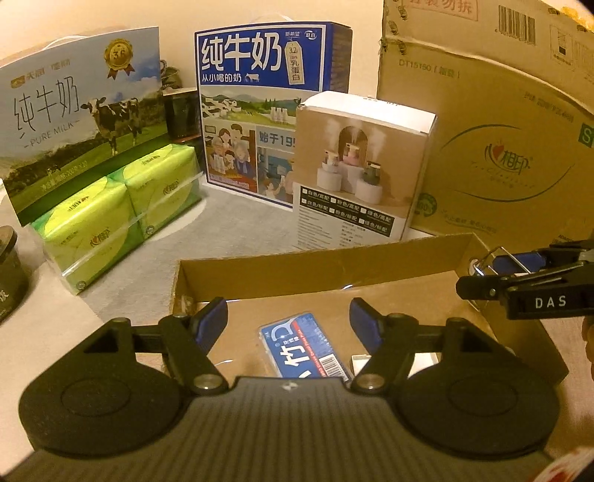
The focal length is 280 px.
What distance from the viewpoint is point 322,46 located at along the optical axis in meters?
0.270

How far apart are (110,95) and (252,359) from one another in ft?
1.196

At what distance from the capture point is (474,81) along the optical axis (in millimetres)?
243

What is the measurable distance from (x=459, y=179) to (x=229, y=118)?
0.346 meters

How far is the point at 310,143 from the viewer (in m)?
0.269

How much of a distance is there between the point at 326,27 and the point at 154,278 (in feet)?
1.189

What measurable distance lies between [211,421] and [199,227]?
36.5 cm

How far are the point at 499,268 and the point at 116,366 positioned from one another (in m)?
0.298

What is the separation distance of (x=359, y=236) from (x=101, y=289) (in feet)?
1.043

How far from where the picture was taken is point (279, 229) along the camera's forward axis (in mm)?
388

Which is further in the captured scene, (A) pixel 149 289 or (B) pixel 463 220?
(B) pixel 463 220

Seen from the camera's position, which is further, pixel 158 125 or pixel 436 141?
pixel 158 125

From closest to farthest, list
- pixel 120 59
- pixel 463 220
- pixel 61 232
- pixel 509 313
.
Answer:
pixel 509 313, pixel 61 232, pixel 120 59, pixel 463 220

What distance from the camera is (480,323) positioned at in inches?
10.05

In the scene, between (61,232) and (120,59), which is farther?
(120,59)

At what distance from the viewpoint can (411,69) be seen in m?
0.278

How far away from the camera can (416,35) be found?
25.0 centimetres

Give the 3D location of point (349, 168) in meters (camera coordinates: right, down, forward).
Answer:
(0.058, -0.064, 0.260)

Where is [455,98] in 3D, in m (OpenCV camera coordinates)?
(0.206, -0.170, 0.269)

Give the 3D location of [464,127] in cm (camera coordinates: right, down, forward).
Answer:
(22.3, -13.7, 28.2)

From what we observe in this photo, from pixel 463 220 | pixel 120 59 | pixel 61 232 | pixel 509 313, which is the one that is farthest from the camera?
pixel 463 220

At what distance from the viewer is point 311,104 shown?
25.2 centimetres

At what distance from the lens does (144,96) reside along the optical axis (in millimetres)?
326
